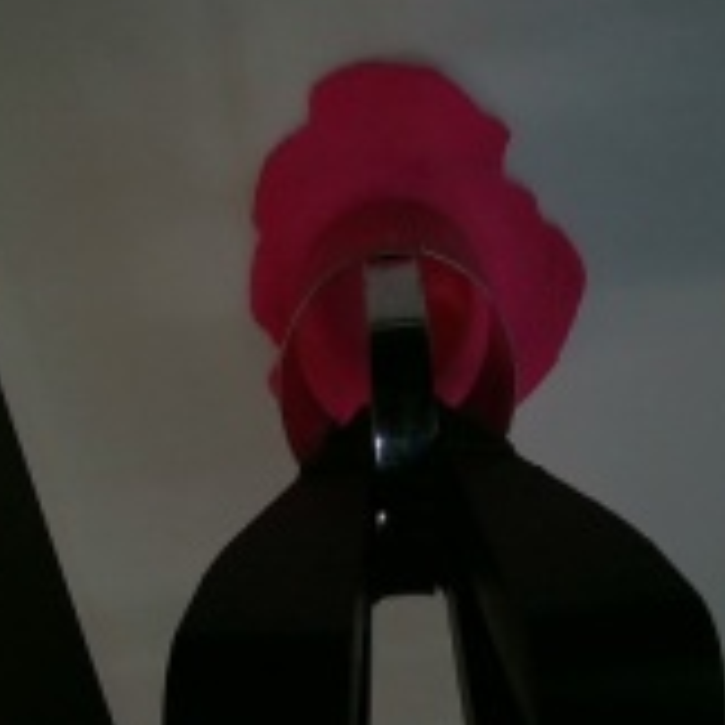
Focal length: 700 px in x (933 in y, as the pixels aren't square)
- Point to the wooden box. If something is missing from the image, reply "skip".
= skip
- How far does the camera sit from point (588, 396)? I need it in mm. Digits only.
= 227
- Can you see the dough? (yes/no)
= Yes.
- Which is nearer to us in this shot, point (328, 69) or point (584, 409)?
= point (328, 69)
